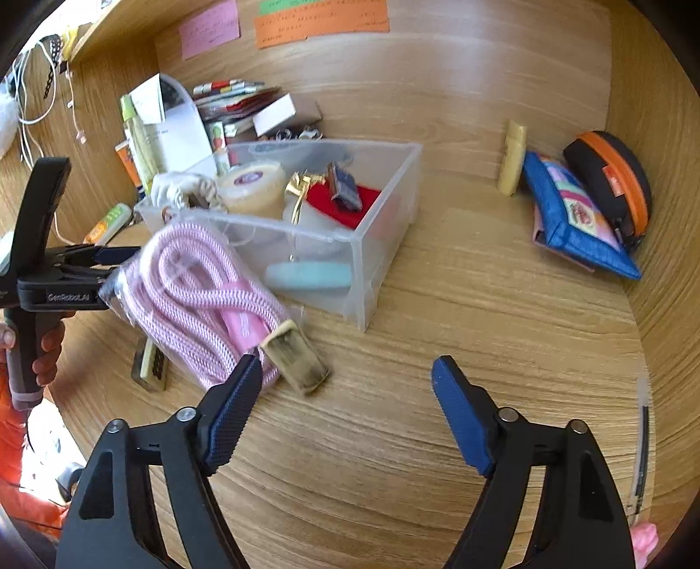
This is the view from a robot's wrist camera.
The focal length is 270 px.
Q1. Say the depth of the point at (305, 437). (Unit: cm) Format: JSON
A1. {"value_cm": 13.7}

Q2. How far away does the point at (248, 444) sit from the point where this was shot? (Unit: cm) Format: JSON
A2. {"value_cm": 13.4}

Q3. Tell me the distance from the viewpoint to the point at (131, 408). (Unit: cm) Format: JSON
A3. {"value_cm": 14.5}

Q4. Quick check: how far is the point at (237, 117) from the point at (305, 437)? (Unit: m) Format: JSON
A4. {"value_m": 0.389}

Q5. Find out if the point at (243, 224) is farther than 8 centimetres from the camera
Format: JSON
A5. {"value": true}

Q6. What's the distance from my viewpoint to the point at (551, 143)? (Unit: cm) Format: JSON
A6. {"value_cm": 25.4}

